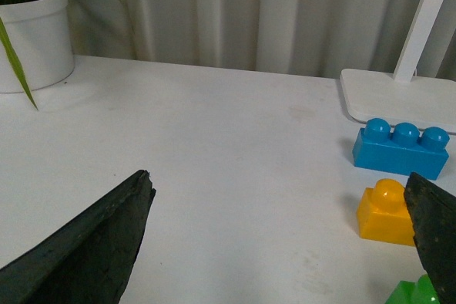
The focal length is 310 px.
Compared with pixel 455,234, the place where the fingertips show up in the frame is higher.
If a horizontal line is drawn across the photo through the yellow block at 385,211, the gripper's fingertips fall above it.
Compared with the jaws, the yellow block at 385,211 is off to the right.
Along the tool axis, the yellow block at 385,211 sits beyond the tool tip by 11.7 centimetres.
